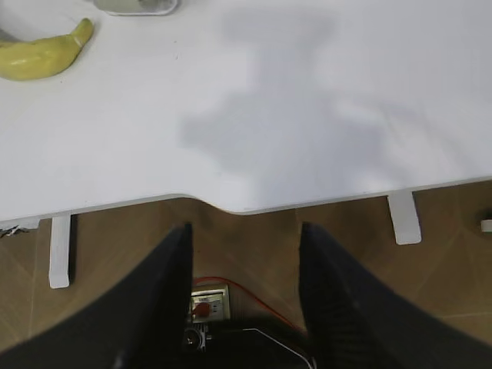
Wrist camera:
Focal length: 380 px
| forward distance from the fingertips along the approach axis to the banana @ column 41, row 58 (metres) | 0.272 |
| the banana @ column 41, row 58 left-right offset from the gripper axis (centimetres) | left by 18.3 |
